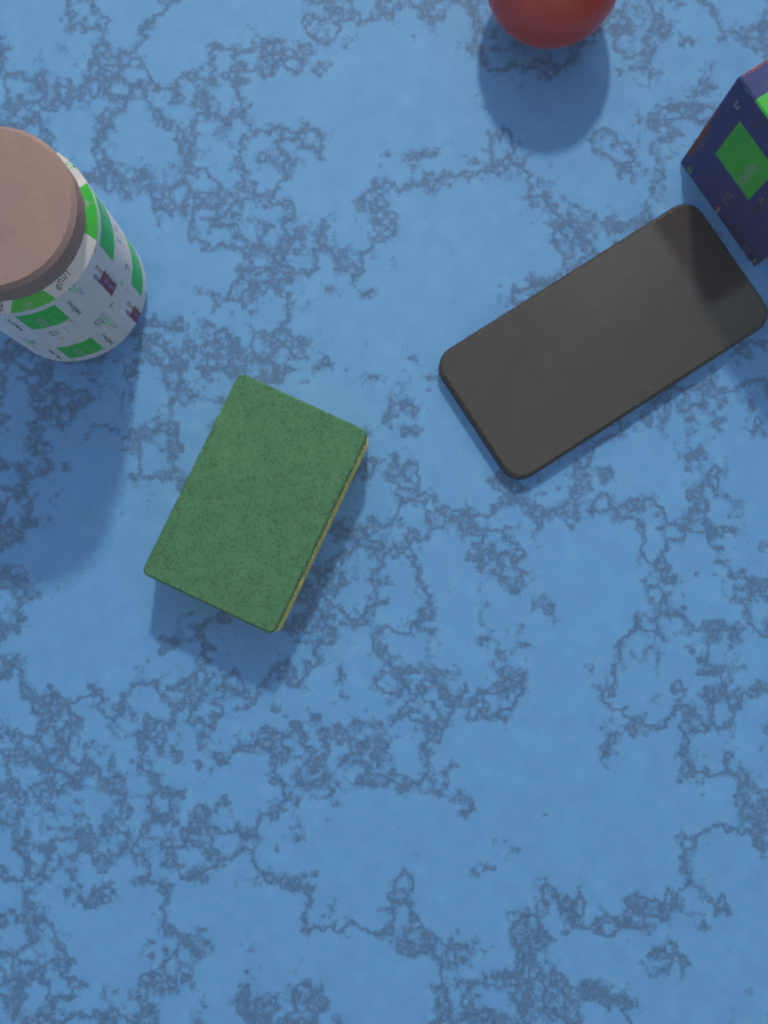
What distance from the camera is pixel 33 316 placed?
1.324ft

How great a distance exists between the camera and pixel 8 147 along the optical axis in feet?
1.252

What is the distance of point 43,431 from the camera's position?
0.479 m

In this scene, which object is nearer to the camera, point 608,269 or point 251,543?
point 251,543

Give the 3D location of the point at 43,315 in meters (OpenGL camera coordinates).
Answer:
(-0.149, 0.086, -0.406)

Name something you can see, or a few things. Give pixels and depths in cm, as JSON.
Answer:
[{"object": "sponge", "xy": [257, 504], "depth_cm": 44.8}]

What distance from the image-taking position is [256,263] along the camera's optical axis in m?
0.487

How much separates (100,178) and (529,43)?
0.768ft

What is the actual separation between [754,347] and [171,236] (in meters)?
0.310

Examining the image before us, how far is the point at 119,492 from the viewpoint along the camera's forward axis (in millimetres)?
476

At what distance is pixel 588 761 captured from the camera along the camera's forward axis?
0.464m

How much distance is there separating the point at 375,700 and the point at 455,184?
272 millimetres

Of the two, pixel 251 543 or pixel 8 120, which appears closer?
pixel 251 543

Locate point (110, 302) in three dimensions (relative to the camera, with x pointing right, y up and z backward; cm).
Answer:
(-12.9, 9.9, -43.8)

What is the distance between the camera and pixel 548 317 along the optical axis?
476mm

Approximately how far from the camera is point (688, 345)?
47.5cm

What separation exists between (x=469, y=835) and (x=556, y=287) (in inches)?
11.03

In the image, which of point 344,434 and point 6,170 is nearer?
point 6,170
